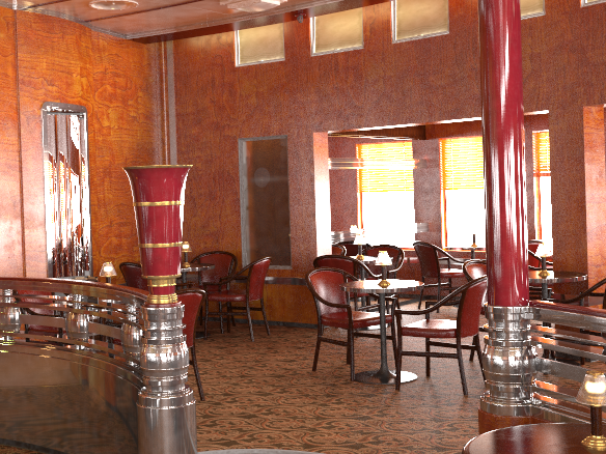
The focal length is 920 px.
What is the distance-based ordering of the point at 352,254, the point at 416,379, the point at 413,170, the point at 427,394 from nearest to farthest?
the point at 427,394
the point at 416,379
the point at 352,254
the point at 413,170

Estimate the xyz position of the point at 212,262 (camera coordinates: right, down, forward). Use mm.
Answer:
(-1000, 393, 10084)

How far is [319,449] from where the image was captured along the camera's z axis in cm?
524

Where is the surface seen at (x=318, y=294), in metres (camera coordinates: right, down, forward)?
(0.11, 0.53, 7.26)

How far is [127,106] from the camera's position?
9.80m

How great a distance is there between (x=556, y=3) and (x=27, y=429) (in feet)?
17.6

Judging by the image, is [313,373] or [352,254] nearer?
[313,373]

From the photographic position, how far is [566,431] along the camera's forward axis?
3427mm

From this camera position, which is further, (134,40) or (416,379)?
(134,40)

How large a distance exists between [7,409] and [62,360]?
31.3 inches

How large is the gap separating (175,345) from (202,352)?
11.3ft

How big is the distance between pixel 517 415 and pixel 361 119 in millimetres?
5005

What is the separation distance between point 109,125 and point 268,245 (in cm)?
214

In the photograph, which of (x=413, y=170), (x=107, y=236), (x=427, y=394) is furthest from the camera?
(x=413, y=170)

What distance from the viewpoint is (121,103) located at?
970 centimetres

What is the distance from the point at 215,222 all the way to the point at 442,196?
316cm

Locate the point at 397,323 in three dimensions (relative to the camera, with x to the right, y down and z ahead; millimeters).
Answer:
(677, 695, 6696)

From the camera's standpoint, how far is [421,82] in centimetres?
872

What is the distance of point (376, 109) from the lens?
9.09 meters

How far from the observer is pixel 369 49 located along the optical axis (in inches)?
358

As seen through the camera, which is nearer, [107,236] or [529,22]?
[529,22]

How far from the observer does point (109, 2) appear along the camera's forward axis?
825 centimetres

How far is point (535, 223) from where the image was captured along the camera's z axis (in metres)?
11.1
